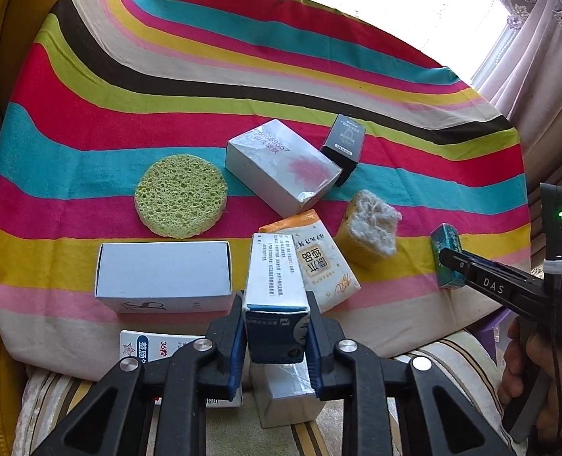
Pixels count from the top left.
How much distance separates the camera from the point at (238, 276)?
It's roughly 18.2 centimetres from the lens.
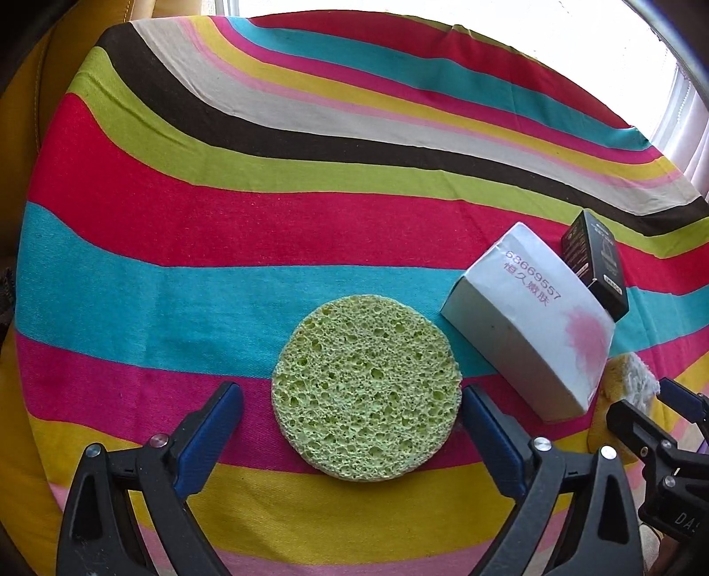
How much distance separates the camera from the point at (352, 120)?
It's roughly 23.8 centimetres from the lens.
